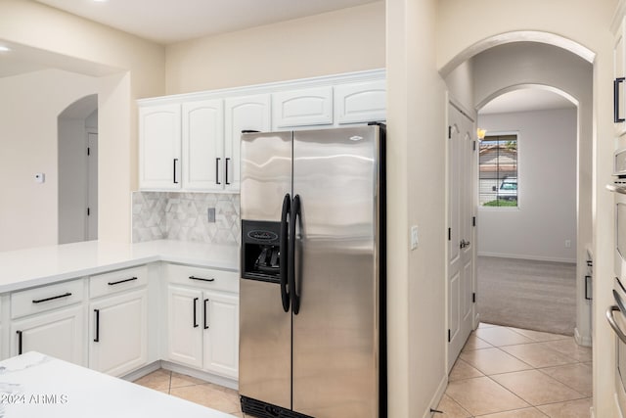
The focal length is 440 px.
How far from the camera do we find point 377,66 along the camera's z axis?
3.20 meters

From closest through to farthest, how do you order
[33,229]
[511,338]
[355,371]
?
[355,371] → [511,338] → [33,229]

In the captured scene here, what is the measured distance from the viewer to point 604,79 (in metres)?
2.34

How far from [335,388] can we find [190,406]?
1557mm

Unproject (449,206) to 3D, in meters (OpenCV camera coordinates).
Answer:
(1.00, -0.02, 3.18)

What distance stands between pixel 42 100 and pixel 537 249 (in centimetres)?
826

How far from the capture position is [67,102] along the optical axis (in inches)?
195

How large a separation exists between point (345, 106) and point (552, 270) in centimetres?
604

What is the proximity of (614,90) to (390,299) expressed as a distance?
148 cm

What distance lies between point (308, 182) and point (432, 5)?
1.37 metres

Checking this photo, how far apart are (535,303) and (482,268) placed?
7.13ft

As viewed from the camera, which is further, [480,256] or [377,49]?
[480,256]

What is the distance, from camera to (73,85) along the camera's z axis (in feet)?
16.1

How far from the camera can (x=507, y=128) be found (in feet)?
27.5

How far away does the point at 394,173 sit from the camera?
228 cm

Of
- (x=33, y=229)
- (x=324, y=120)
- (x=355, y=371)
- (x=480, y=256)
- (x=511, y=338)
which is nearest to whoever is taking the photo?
(x=355, y=371)

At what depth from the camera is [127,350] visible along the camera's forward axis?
306 cm

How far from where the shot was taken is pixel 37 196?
5371 millimetres

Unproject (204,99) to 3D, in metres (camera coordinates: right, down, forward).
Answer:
(-0.87, -0.88, 3.50)

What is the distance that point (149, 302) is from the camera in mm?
3215

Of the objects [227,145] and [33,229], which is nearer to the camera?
[227,145]

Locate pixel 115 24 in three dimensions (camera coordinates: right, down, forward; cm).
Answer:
(-160, -149, 354)

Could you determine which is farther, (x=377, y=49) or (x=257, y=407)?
(x=377, y=49)
